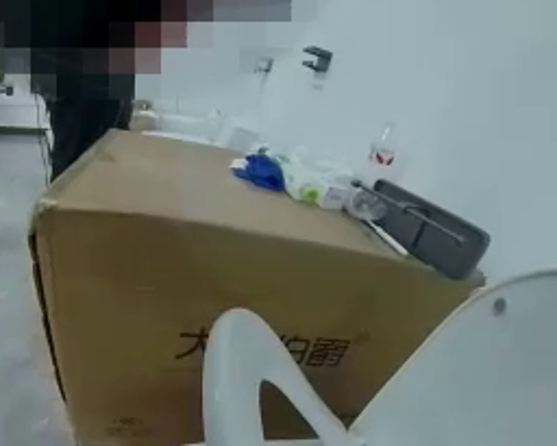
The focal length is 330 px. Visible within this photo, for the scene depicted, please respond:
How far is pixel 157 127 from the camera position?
2.862 m

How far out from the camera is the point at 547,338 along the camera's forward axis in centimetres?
26.9

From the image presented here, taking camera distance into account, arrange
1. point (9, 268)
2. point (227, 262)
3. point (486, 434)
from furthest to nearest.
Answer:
point (9, 268)
point (227, 262)
point (486, 434)

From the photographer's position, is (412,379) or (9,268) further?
(9,268)

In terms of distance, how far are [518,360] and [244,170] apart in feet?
2.140

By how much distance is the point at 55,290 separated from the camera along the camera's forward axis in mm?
427

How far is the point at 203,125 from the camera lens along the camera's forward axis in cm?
300.7

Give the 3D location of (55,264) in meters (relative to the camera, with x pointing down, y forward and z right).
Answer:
(0.039, 0.413, -0.313)

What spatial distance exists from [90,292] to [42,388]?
60.9cm

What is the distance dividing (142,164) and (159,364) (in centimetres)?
39.3

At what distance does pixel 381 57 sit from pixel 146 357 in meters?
1.271

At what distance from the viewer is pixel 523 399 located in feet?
0.858

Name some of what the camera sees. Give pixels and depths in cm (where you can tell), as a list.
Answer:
- lid [555,423]: 22.3 cm
- seat [233,377]

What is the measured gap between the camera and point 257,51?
3.056m

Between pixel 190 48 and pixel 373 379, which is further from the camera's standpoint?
pixel 190 48

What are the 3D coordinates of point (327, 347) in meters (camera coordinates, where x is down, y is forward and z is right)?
(0.237, 0.612, 0.100)

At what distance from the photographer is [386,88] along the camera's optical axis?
1176 millimetres

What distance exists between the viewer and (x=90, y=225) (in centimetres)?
40.7
